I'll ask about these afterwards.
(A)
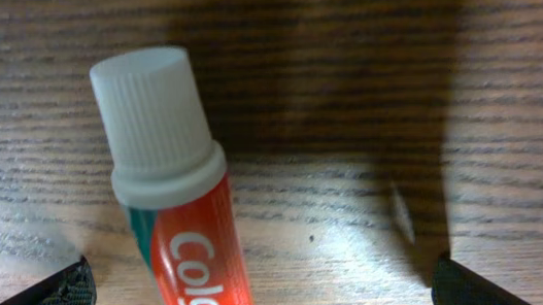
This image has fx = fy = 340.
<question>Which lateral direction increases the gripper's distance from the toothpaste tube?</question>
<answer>right</answer>
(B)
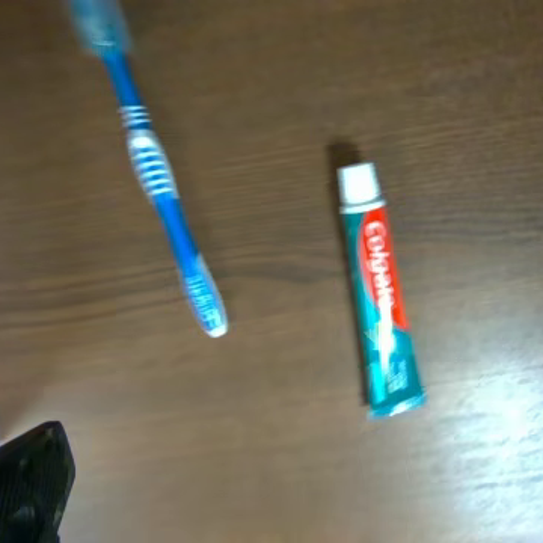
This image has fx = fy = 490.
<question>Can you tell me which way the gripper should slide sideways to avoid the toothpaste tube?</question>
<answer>left</answer>
